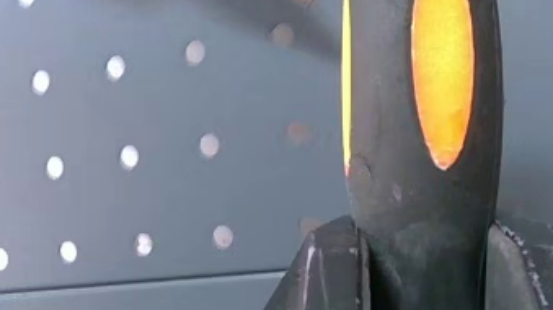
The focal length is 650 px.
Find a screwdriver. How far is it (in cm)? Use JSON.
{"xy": [421, 98], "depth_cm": 8.7}
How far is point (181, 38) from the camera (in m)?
0.179
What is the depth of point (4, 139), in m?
0.195
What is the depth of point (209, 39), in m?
0.177
